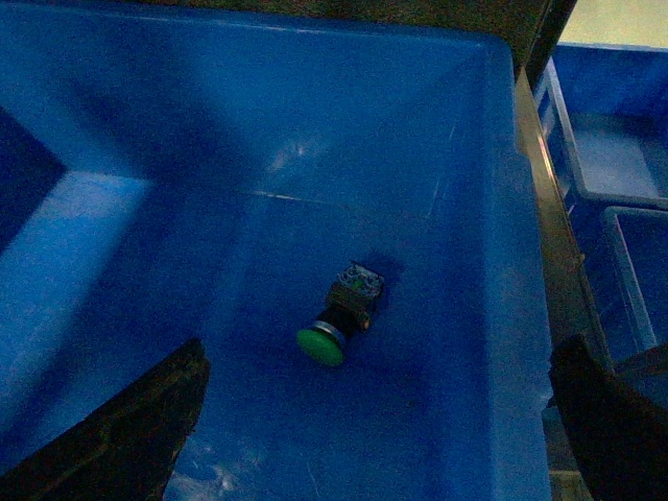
L/R of the green button w.r.t. gripper: Left.
the green button depth estimate: 29 centimetres.
